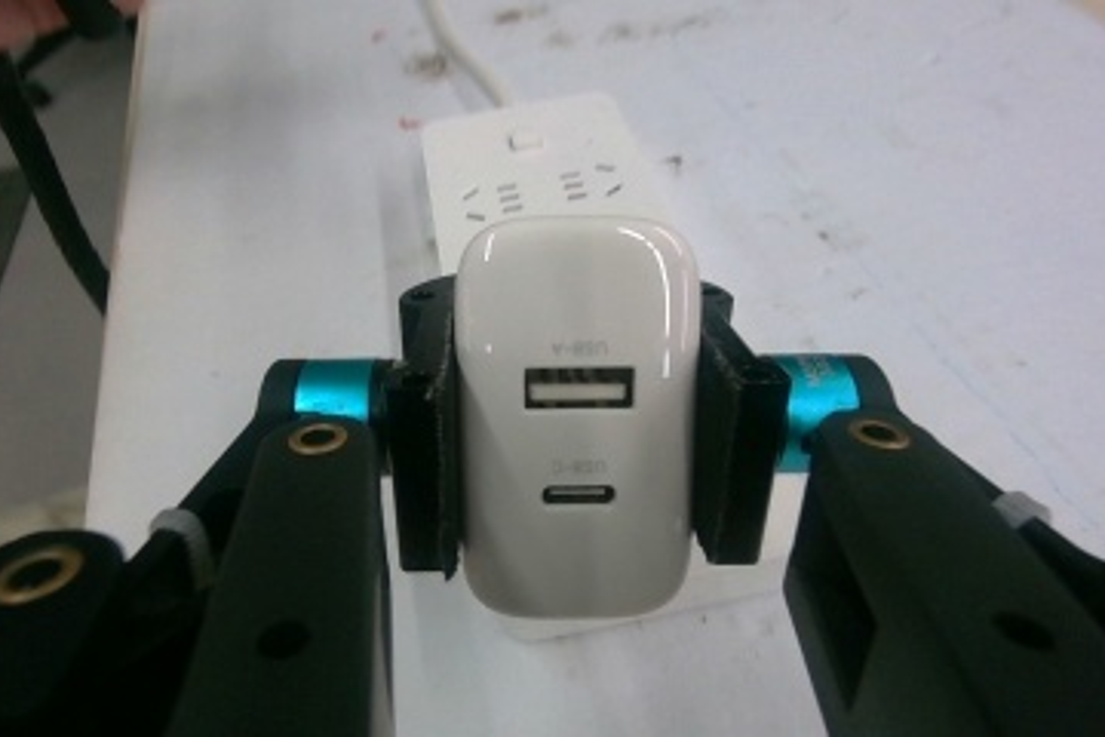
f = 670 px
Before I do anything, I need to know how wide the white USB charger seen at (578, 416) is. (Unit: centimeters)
roughly 3 cm
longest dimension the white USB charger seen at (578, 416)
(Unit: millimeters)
roughly 59 mm
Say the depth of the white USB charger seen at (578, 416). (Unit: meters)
roughly 0.09 m
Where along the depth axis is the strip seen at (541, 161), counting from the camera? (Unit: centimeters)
roughly 27 cm
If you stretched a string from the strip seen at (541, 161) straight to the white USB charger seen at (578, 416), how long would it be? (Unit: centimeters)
roughly 20 cm
